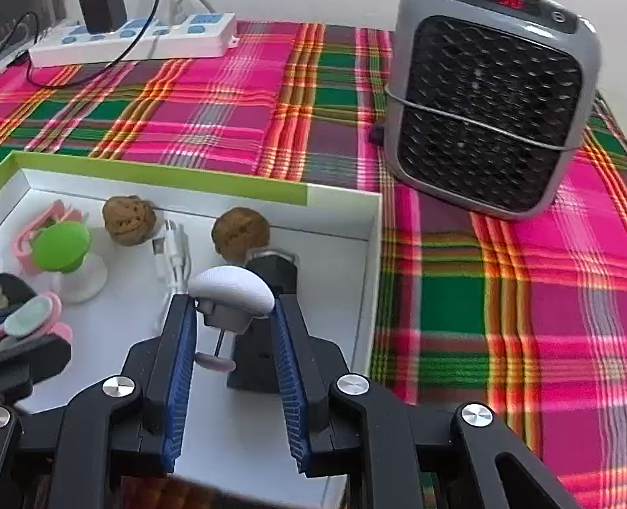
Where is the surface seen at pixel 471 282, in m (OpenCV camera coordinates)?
(0.086, 0.017, 0.213)

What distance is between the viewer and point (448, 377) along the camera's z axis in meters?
0.18

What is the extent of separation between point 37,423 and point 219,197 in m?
0.17

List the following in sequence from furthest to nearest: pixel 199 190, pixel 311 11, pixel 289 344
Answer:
pixel 311 11 > pixel 199 190 > pixel 289 344

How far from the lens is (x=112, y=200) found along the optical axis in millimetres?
199

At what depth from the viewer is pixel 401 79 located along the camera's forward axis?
0.20 metres

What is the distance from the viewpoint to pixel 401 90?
208 mm

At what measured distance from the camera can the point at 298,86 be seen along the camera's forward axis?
1.109 ft

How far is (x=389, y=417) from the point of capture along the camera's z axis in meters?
0.08

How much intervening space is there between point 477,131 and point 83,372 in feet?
0.76

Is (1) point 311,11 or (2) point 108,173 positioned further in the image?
(1) point 311,11

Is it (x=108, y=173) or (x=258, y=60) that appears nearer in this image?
(x=108, y=173)

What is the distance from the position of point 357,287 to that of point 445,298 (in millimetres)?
48

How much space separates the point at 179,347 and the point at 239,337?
0.245 ft

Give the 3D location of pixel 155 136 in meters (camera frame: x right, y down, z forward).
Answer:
(-0.116, -0.087, 0.282)

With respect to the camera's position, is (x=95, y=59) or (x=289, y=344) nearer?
(x=289, y=344)

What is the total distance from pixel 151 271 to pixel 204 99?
182 mm

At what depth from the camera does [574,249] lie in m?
0.23

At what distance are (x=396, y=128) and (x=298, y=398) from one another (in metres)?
0.18

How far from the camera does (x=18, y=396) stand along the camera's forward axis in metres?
0.11

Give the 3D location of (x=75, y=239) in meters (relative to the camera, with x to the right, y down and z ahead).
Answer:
(-0.116, -0.005, 0.179)

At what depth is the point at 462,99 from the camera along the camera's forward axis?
0.20 metres

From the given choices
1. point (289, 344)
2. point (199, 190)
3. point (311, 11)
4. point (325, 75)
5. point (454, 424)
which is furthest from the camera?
point (311, 11)
